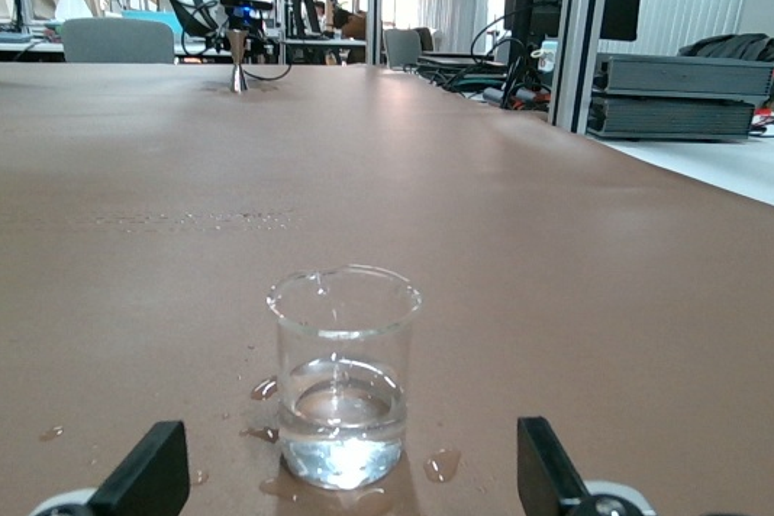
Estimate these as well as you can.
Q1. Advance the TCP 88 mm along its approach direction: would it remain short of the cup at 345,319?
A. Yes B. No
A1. B

